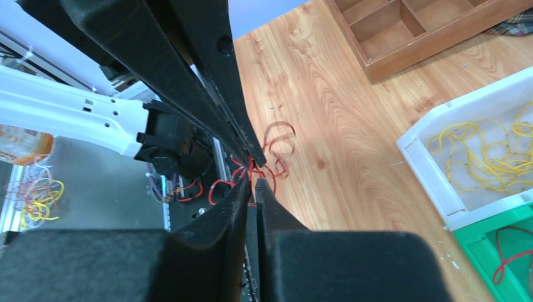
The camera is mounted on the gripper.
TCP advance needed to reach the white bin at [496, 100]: 15.6 centimeters
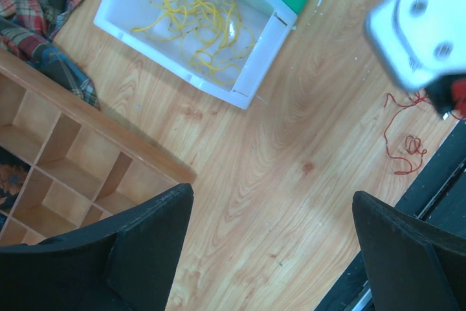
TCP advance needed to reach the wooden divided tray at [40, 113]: 20.4 centimeters
